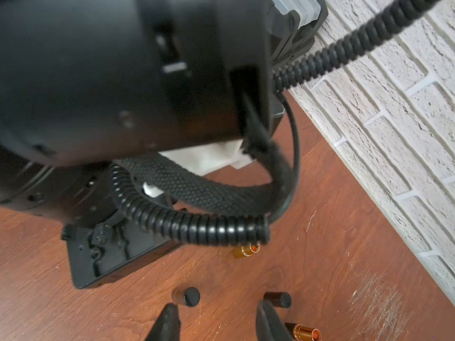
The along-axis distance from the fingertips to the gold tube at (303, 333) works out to 0.154 m.
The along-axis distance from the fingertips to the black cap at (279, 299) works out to 0.180 m.
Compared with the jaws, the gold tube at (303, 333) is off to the right.
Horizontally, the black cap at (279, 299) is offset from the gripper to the right.
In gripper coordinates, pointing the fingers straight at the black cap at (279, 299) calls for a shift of 0.080 m right and 0.211 m down.
